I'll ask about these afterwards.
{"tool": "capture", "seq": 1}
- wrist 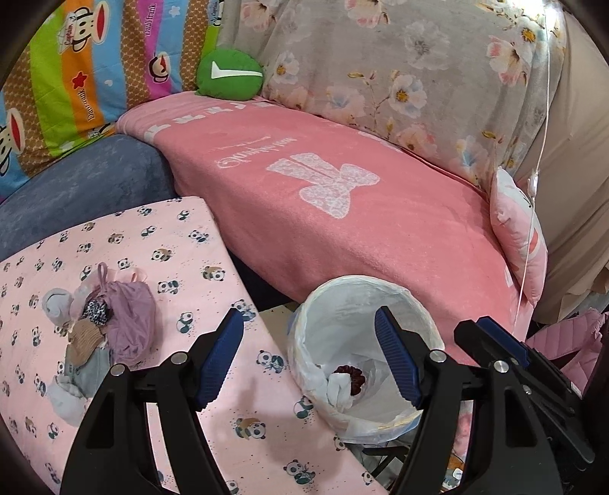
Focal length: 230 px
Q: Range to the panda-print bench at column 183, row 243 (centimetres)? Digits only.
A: 35.9
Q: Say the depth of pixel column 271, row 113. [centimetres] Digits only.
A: 83.6
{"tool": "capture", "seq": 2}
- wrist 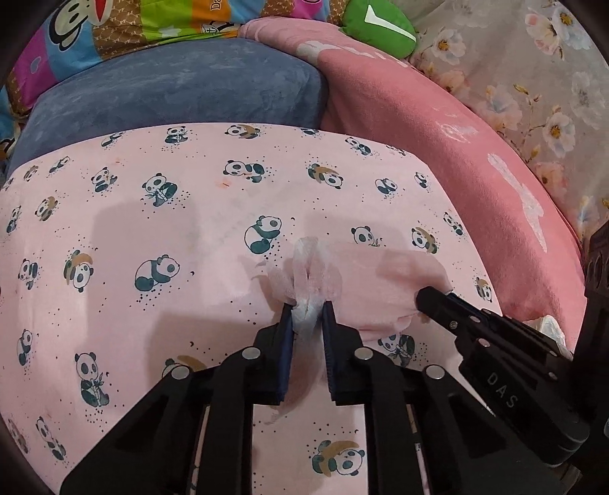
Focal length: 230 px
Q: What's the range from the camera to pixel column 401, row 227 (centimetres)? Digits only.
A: 21.1
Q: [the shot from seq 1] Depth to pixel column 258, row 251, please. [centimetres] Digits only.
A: 52.5
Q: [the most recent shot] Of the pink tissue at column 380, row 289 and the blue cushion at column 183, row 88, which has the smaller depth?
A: pink tissue
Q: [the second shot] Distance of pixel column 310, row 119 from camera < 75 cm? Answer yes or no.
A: Yes
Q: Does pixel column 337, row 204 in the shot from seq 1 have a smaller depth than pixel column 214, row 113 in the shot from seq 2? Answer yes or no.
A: No
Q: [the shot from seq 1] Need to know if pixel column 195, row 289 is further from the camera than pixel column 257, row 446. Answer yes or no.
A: Yes
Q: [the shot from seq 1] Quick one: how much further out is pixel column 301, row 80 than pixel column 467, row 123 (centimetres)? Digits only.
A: 23.5
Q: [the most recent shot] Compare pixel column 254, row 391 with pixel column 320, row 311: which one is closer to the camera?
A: pixel column 254, row 391
